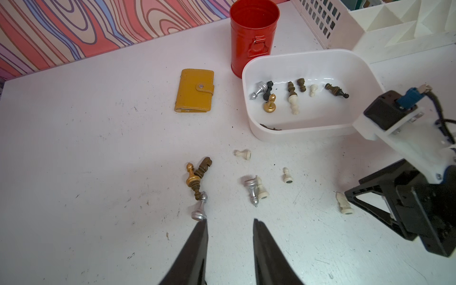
To line the hand up with the red cup, how far left or right, and how far up or down?
Answer: Right: 48 mm and up: 114 mm
To line the hand up with the yellow wallet, how far left or right, and how far up or down?
Answer: Left: 74 mm and up: 19 mm
Guess how far the fallen silver pawn @ 199,209 is from the lens.
Answer: 260 mm
Left or right of the gripper: the white pawn @ 243,154?
Answer: Right
If you want to line up with the brown knight, is it a left or a right move?
Answer: Left
Is the pointing axis of your fingers within 40 mm of the gold pawn @ 192,177? Write 1 for yes and 0 for no.
Answer: 0
